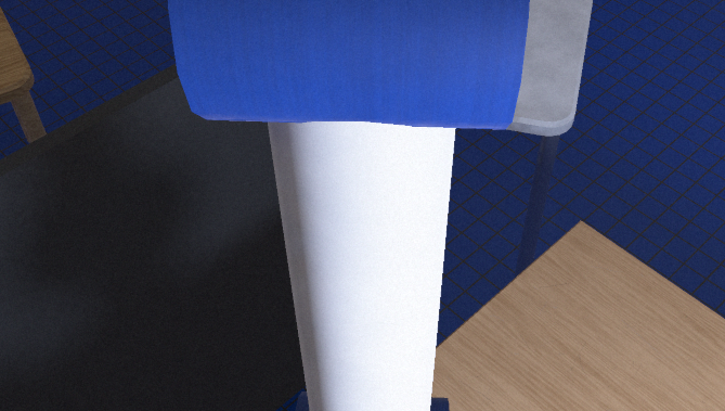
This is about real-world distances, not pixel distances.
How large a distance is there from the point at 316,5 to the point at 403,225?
0.388 ft

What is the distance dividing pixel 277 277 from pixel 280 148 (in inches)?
36.91

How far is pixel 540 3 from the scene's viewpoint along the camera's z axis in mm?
1477

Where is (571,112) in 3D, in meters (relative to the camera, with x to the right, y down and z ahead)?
(0.315, -0.140, 1.302)

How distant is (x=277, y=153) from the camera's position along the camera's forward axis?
0.338 meters

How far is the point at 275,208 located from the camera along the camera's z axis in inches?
45.45

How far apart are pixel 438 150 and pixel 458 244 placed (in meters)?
1.411

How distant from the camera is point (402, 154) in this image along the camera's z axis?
312mm

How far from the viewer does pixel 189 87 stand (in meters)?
0.273

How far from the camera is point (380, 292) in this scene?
0.378 meters

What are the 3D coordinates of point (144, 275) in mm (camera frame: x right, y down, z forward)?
(-259, 84, 1039)

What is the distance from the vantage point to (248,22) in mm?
255

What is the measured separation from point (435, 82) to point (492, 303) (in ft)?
2.018

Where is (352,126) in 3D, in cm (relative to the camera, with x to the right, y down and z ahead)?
(-0.3, -2.7, 29.7)

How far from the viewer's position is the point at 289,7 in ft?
0.824

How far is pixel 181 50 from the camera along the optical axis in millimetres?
262
